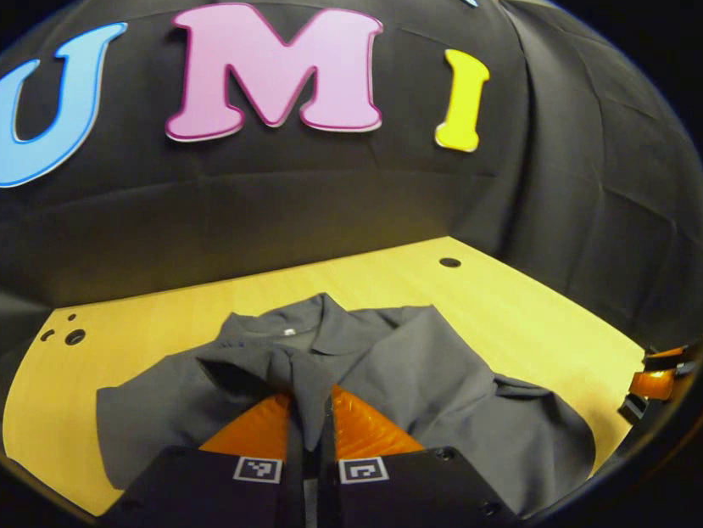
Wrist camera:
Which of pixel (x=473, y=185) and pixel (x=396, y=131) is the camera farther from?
The more distant is pixel (x=473, y=185).
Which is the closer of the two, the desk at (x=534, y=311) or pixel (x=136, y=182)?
Pixel (x=136, y=182), by the look of it.
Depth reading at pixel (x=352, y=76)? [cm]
34.8 cm from the camera.
